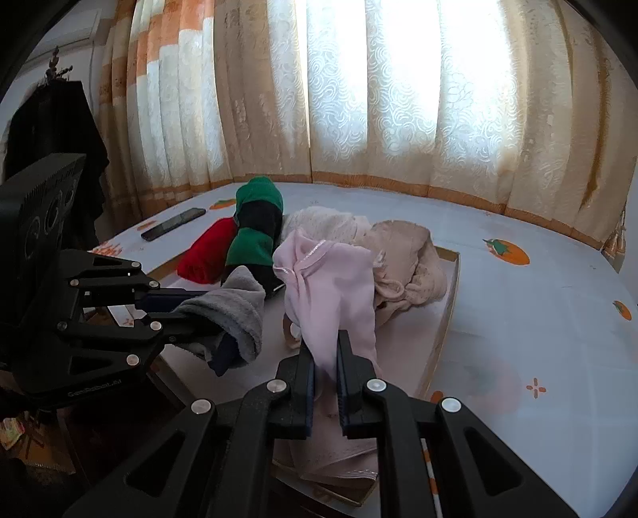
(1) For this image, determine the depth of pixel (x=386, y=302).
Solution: That's 7.4 inches.
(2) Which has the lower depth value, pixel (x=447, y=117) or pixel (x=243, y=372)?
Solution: Pixel (x=243, y=372) sits closer.
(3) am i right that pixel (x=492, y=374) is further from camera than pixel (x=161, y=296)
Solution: yep
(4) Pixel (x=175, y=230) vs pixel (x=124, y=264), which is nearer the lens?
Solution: Pixel (x=124, y=264) is nearer the lens.
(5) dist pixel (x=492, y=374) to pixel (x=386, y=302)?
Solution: Looks like 4.4 inches.
